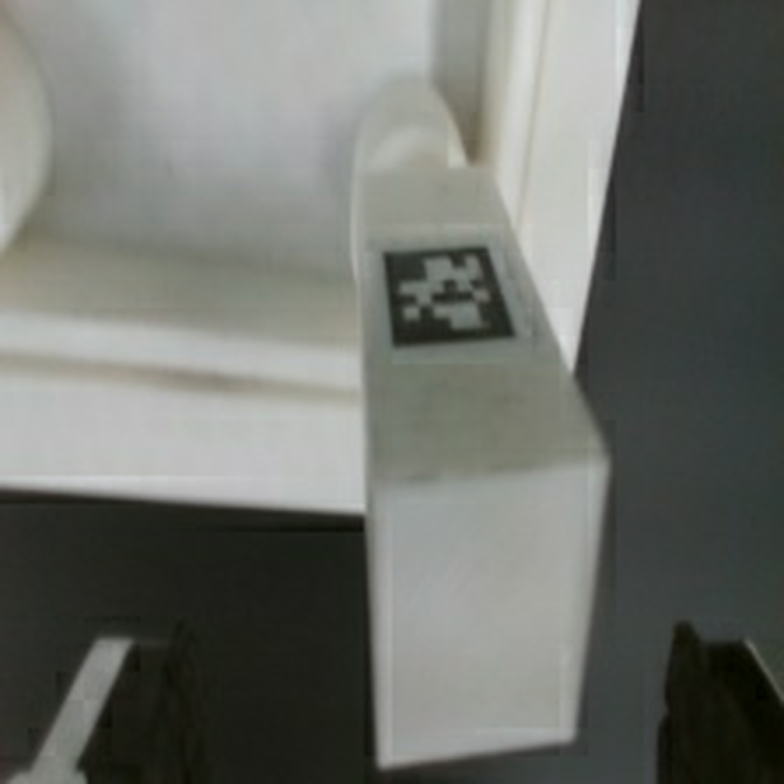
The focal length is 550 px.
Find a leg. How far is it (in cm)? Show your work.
Pixel: (477, 456)
Edges: (370, 428), (590, 418)
Apparent size = √((590 - 370)² + (428 - 418)²) = 220 px
True size ≈ 2.8 cm
Depth = focal length · true size / apparent size = 550 · 2.8 / 220 = 7.0 cm
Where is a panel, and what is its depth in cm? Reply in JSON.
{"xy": [176, 316], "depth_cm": 14.8}
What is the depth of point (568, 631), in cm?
7.3
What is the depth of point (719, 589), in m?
0.222
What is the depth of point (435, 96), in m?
0.153
